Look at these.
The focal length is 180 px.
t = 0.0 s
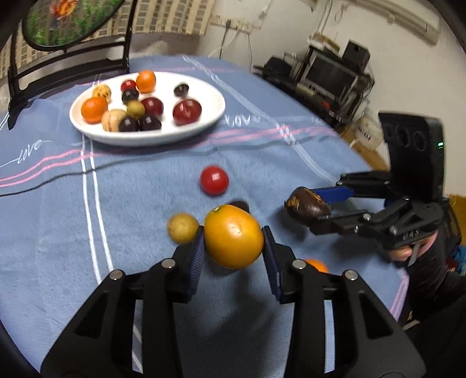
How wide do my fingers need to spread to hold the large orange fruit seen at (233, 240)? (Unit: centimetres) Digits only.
3.6
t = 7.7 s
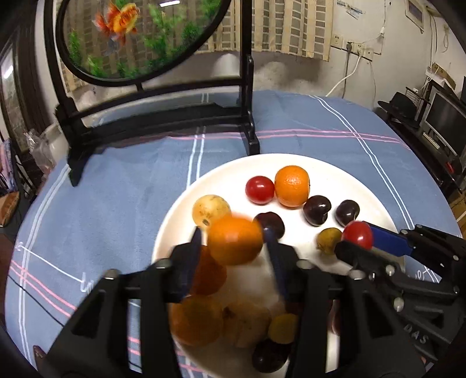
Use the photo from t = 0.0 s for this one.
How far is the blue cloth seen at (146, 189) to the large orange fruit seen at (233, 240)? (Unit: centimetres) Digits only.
11.2
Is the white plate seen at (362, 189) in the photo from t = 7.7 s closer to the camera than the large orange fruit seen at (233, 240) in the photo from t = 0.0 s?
no
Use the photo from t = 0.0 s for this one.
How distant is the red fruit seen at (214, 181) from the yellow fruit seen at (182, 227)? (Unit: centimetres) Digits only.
6.1
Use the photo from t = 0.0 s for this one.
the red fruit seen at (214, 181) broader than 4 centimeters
no
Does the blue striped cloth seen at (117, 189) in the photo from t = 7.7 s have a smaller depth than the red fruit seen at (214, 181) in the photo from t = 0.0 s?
no
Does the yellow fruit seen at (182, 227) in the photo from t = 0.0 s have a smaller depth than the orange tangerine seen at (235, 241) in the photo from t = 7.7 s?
no
